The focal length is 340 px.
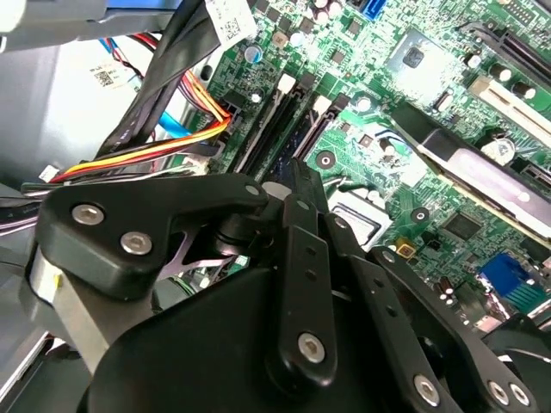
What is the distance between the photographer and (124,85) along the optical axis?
0.495 feet

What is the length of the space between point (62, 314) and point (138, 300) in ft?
0.054

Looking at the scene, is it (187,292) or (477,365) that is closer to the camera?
(477,365)

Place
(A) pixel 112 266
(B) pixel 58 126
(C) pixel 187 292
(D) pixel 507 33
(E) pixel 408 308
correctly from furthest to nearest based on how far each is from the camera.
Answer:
(C) pixel 187 292 > (B) pixel 58 126 > (D) pixel 507 33 > (E) pixel 408 308 > (A) pixel 112 266

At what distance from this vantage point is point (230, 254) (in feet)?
0.366

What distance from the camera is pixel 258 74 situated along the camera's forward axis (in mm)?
184

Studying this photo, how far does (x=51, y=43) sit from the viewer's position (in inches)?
2.91

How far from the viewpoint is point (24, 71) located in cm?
20.4

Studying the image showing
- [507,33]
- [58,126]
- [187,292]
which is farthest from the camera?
[187,292]

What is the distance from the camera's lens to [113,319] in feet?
0.218

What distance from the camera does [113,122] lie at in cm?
21.8

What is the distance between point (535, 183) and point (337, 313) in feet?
0.594

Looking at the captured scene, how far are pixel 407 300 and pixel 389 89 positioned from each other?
4.88 inches

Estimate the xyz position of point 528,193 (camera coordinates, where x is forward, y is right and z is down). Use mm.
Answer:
(136, 102, -4)

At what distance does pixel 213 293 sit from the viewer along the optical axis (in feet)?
0.243

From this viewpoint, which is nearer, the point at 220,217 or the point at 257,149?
the point at 220,217

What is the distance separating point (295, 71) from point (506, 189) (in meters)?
0.115

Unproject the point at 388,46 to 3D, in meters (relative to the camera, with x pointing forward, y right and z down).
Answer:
(0.174, 0.059, -0.081)

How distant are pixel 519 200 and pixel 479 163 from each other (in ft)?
0.084

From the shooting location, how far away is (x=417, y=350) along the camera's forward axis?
0.246ft

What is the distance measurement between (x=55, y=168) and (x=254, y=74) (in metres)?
0.157

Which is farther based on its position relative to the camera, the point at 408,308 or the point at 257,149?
the point at 257,149

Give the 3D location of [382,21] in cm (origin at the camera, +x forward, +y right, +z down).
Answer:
(16.9, 5.4, -9.1)
